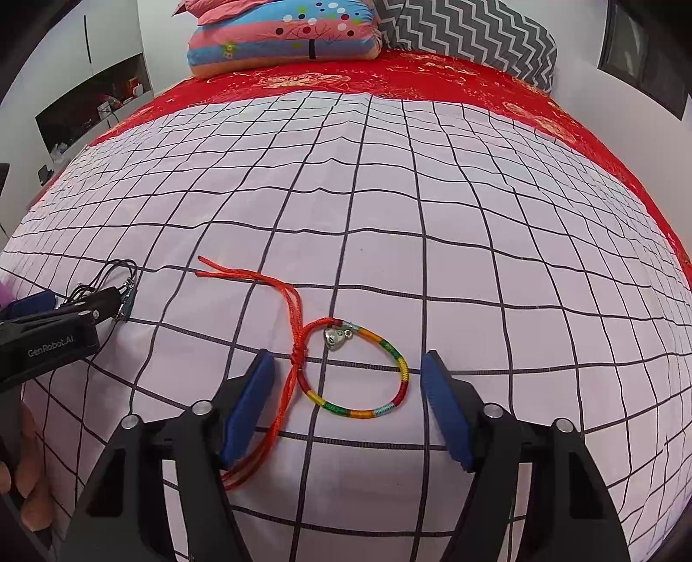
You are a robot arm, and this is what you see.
- small silver bell pixel: (334, 338)
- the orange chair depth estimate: Not in the image.
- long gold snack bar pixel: No long gold snack bar in this image.
